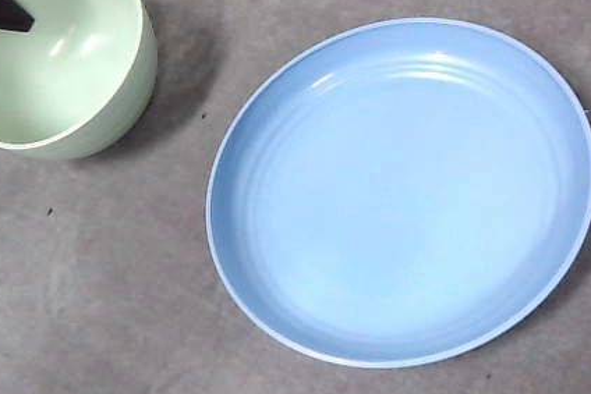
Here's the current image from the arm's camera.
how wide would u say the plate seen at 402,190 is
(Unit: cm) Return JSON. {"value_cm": 19.8}
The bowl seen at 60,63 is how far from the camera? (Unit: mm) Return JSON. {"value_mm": 454}
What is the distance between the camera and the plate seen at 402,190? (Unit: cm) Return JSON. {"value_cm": 34.6}
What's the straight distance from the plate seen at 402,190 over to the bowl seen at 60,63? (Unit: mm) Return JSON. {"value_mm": 271}
